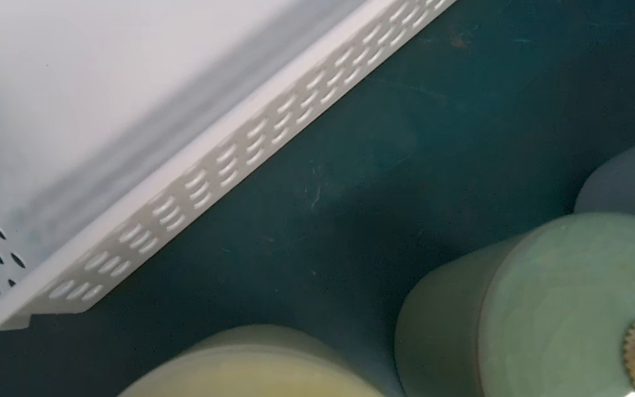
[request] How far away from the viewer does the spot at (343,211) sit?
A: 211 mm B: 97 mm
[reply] A: 211 mm
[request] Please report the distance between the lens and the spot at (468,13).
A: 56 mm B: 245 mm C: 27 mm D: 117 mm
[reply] B: 245 mm
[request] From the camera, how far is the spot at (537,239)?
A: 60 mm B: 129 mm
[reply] B: 129 mm
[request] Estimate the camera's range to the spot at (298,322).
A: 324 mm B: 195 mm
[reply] B: 195 mm
